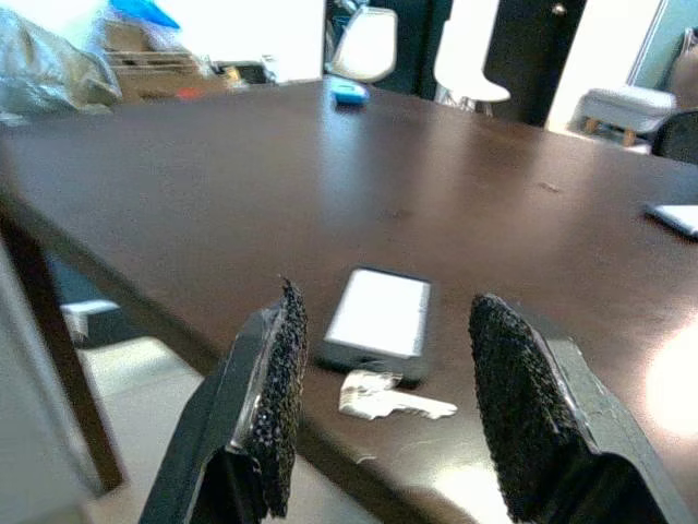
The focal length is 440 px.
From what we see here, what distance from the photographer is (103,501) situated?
2.767ft

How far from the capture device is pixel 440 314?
11.00 inches

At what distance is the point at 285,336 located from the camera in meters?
0.091

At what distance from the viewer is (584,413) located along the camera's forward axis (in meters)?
0.069

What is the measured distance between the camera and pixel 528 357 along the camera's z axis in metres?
0.081

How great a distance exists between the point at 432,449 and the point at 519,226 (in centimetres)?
27.7

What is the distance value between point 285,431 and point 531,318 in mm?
53

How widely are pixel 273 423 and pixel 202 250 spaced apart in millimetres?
274

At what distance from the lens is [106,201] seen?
15.18 inches

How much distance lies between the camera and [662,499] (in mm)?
62

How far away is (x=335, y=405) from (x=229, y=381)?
0.149 m

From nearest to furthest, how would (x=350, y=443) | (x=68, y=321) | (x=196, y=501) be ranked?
(x=196, y=501), (x=350, y=443), (x=68, y=321)

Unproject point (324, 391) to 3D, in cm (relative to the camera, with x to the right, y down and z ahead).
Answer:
(-1.3, 6.6, 22.4)

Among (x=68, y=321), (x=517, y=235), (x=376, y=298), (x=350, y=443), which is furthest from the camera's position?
(x=68, y=321)

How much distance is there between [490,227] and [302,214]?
0.173 meters

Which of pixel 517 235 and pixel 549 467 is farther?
pixel 517 235

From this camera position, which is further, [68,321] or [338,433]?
[68,321]

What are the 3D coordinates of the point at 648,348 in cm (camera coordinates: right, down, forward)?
(18.4, 5.4, 27.4)

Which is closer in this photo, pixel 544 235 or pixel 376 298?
pixel 376 298

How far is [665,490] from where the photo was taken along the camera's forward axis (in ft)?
0.204

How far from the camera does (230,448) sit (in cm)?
6.4

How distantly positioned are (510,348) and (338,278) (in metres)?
0.224

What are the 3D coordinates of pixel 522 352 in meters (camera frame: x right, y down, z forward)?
(0.032, 0.017, 0.083)
